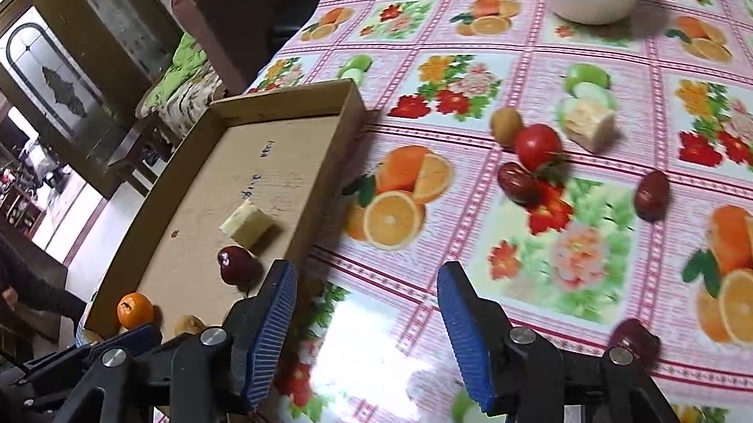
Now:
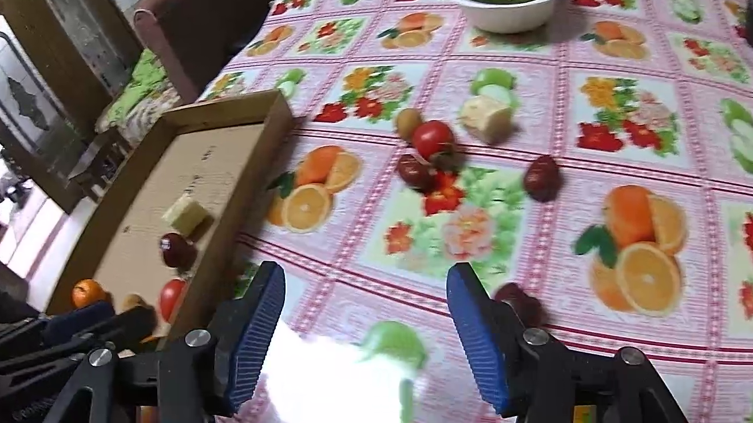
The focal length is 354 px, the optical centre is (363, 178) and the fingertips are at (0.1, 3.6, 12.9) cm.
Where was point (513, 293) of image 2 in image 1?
[635, 331]
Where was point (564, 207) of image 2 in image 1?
[671, 229]
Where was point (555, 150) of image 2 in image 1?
[659, 162]
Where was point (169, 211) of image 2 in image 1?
[227, 220]
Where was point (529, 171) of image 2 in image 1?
[640, 187]
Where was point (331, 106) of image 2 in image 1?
[407, 98]
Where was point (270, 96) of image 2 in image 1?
[341, 87]
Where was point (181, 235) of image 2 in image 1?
[243, 248]
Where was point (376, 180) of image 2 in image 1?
[472, 189]
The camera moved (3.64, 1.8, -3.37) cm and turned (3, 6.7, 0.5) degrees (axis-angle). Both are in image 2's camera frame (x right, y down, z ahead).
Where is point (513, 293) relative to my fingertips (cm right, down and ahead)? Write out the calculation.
In image 1: (635, 331)
Lens distortion: too large to triangulate
Depth by eye ~ 15.7 cm
Right of the camera ~ 7.5 cm
Down from the camera ~ 5.7 cm
From the fingertips = (right, down, depth) - fingertips = (7.5, 5.7, 15.7) - (0.1, 3.6, 12.9) = (7.4, 2.1, 2.8) cm
If I closed now, would that point be between the fingertips? no
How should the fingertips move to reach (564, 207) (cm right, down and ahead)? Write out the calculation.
In image 1: (671, 229)
Lens distortion: too large to triangulate
Depth by eye ~ 19.9 cm
Right of the camera ~ 12.9 cm
Down from the camera ~ 1.9 cm
From the fingertips = (right, down, depth) - fingertips = (12.9, 1.9, 19.9) - (0.1, 3.6, 12.9) = (12.8, -1.7, 7.0) cm
If I closed now, would that point be between the fingertips? no
